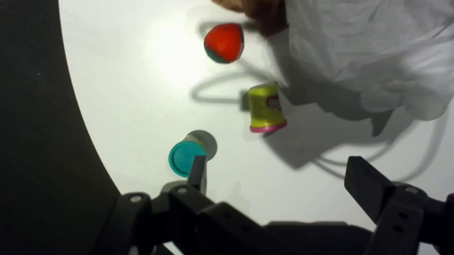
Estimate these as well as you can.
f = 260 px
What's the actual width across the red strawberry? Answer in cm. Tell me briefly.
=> 5.1 cm, roughly.
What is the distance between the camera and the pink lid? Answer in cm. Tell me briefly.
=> Approximately 33.0 cm.
